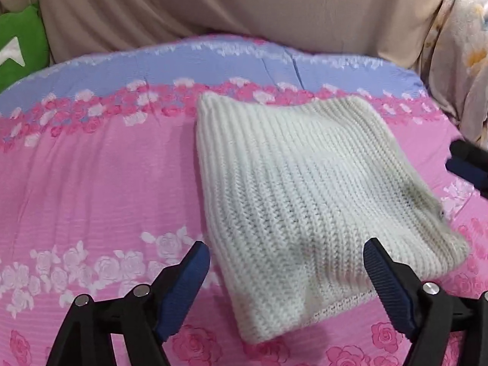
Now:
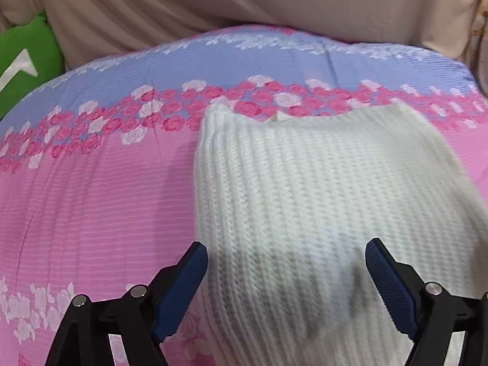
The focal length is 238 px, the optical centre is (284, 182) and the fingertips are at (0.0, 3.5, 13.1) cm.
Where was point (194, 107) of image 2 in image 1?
[187, 99]
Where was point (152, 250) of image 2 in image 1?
[156, 215]
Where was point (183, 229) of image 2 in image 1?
[185, 198]
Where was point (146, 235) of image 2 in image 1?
[152, 201]
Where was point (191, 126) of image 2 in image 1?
[186, 113]
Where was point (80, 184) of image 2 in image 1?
[85, 158]
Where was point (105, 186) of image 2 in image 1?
[110, 159]
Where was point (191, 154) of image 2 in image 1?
[191, 134]
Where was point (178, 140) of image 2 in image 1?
[177, 124]
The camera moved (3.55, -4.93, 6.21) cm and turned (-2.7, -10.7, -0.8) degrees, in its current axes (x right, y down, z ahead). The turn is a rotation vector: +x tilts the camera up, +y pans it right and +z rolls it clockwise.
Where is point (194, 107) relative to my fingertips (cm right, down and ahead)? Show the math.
Same point in image 1: (187, 99)
Lens distortion: too large to triangulate
Depth ≈ 30.5 cm
Right of the camera ≈ -12.5 cm
Down from the camera ≈ -10.5 cm
From the fingertips = (right, down, depth) - fingertips = (-12.5, -10.5, 30.5) - (0.0, 3.5, 13.1) = (-12.5, -14.0, 17.4) cm
Is that point where the fingertips would close? no
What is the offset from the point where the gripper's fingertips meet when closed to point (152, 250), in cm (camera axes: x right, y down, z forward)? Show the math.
Same point in image 1: (156, 215)
Lens distortion: too large to triangulate
Depth ≈ 18.1 cm
Right of the camera ≈ -11.7 cm
Down from the camera ≈ 6.1 cm
From the fingertips = (right, down, depth) - fingertips = (-11.7, 6.1, 18.1) - (0.0, 3.5, 13.1) = (-11.7, 2.6, 5.0) cm
Is that point where the fingertips would close? no
